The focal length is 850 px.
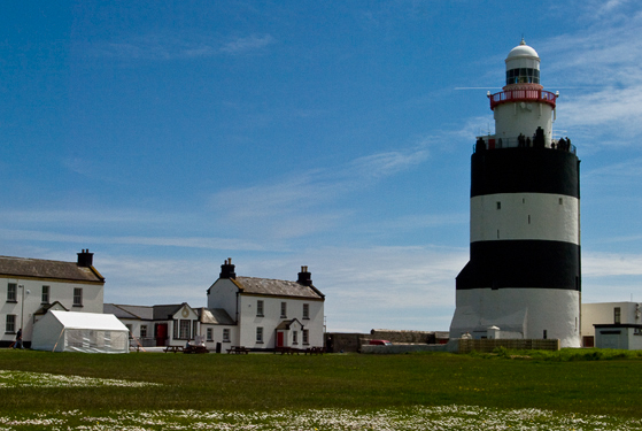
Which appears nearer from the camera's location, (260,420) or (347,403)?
(260,420)

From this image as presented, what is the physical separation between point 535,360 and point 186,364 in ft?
68.9

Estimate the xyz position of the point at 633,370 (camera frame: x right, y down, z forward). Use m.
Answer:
(13.97, 6.95, 38.11)

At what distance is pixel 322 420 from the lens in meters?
17.7

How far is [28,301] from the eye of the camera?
218 feet

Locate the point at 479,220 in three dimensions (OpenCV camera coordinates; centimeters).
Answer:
(1167, 36, 6288)

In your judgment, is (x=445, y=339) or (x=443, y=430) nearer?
(x=443, y=430)

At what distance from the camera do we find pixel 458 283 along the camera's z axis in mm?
64643

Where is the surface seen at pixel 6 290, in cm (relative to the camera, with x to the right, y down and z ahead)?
(-2453, 582, 6512)

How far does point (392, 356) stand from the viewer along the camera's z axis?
5418 centimetres

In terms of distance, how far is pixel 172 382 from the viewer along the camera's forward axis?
28.1 meters

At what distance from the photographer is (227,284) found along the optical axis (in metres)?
78.0

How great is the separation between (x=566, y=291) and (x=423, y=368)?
23826mm

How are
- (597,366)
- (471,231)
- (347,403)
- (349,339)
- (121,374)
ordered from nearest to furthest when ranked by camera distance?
(347,403), (121,374), (597,366), (471,231), (349,339)

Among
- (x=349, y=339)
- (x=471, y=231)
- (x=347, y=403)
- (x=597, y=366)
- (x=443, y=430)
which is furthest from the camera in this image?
(x=349, y=339)

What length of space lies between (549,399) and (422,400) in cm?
410

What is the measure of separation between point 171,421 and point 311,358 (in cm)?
3695

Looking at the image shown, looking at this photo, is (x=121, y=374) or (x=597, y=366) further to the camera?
(x=597, y=366)

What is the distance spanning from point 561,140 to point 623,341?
15.3 meters

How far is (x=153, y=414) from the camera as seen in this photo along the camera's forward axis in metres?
17.7

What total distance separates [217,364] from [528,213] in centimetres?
2881

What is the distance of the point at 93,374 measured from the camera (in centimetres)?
3204

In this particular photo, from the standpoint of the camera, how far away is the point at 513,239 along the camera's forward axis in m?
60.8
